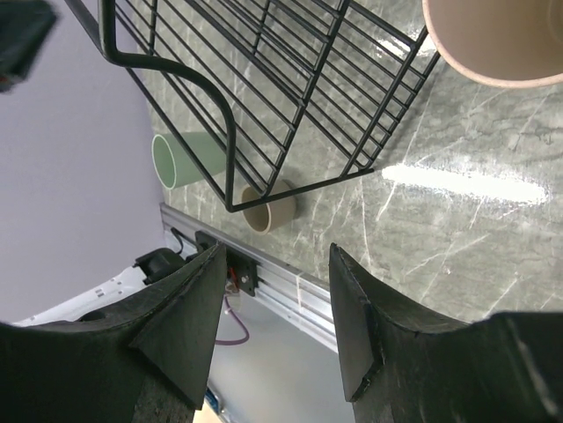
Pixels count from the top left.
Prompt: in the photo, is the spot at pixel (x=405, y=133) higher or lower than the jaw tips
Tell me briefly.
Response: In the photo, the spot at pixel (x=405, y=133) appears higher than the jaw tips.

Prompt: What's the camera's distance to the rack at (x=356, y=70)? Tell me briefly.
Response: About 0.332 m from the camera.

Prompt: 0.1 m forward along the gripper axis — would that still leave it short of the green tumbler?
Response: Yes.

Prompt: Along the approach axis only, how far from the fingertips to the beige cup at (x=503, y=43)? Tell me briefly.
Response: Estimated 0.093 m.

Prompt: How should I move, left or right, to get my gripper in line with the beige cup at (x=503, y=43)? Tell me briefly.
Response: Looks like right.

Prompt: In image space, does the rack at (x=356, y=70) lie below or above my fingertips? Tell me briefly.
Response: In the image, the rack at (x=356, y=70) is above the fingertips.

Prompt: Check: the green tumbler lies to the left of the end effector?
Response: Yes.

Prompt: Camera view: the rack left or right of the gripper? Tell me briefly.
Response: Right for the rack.

